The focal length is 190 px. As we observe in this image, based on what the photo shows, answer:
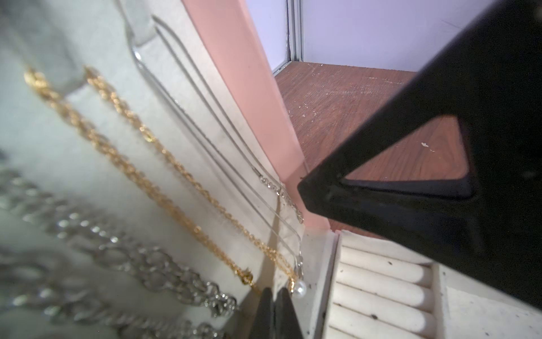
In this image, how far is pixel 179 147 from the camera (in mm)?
79

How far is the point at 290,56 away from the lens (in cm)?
55.3

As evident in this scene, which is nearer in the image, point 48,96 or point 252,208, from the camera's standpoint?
point 48,96

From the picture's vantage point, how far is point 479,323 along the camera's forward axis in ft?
0.496

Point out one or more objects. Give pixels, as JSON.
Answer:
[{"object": "small pearl", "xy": [299, 289]}, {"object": "jewelry chain", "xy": [223, 155]}, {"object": "chunky silver chain", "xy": [164, 264]}]

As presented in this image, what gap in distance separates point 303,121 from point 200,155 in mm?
294

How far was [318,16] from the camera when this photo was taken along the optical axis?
474mm

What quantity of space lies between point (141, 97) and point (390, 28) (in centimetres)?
55.2

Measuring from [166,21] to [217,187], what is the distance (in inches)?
2.57

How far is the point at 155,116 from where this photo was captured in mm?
69

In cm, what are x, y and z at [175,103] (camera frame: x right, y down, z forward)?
(-3.7, -2.8, 7.4)

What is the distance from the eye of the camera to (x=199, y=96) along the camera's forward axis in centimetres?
8.3

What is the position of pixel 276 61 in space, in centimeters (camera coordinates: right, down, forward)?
(1.4, -31.7, 53.1)

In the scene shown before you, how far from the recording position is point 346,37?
47.2 centimetres

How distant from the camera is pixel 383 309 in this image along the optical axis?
15.8cm

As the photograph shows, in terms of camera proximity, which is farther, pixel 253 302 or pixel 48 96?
pixel 253 302

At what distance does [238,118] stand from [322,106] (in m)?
0.314

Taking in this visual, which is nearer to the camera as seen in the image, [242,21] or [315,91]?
[242,21]
